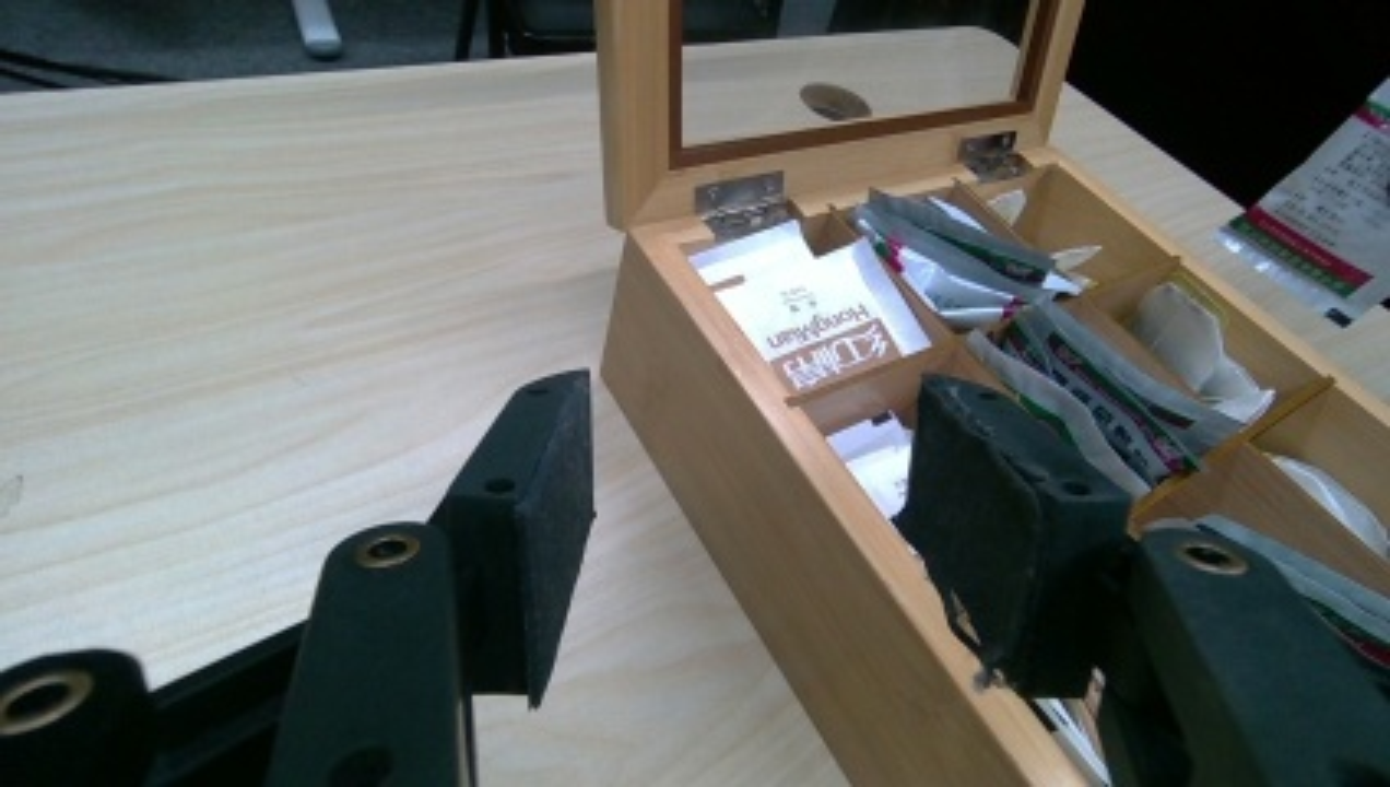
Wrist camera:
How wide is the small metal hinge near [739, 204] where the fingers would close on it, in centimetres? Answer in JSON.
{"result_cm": 2.0}
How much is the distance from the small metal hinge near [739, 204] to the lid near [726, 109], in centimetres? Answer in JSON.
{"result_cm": 3.3}
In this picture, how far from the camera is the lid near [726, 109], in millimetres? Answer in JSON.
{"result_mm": 248}
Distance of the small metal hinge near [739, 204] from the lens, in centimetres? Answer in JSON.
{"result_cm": 24.9}
